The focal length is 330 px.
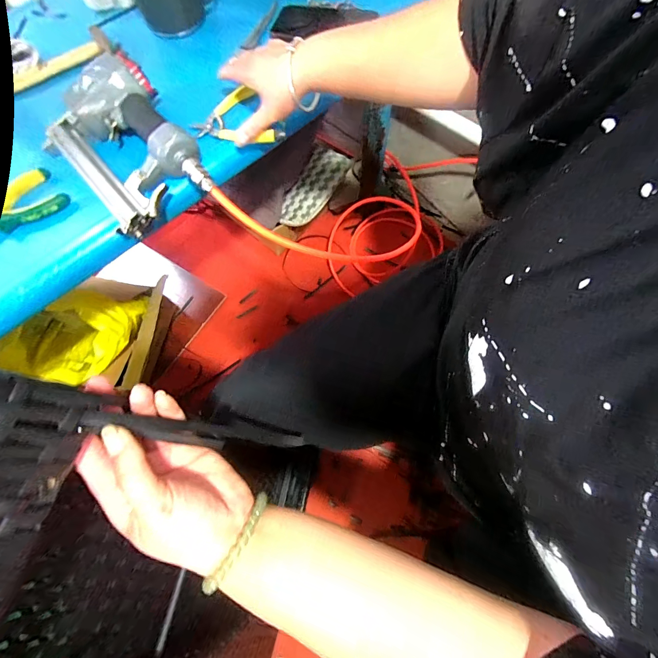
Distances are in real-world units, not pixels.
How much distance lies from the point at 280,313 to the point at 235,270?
206 millimetres

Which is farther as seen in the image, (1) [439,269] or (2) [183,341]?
(2) [183,341]

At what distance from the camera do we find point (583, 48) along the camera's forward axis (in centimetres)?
18.5

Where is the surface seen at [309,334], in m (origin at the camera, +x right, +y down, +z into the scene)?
(-0.022, 0.007, 0.375)

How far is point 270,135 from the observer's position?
44.2cm

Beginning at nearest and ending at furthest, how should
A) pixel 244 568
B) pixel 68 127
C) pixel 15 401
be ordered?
pixel 15 401 < pixel 244 568 < pixel 68 127

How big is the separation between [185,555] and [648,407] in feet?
0.914

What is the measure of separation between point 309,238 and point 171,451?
0.833 m

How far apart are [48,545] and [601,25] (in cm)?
49.7

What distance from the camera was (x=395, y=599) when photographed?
225 mm

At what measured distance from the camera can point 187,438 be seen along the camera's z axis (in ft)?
0.857

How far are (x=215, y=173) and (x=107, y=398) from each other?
1.204 ft

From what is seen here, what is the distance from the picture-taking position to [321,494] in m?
0.746

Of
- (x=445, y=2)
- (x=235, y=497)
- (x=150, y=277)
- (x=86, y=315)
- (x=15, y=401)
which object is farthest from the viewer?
(x=150, y=277)

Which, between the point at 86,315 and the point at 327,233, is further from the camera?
the point at 327,233

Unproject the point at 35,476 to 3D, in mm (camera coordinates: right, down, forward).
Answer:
(-163, 82, 182)

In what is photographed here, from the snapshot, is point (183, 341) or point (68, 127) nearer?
point (68, 127)

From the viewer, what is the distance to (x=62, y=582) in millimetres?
274

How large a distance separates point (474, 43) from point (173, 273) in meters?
0.932

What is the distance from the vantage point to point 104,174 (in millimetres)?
407

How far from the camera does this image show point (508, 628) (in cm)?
21.4

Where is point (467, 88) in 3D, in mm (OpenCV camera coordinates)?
(134, -233, 318)

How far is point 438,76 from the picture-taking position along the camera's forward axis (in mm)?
323
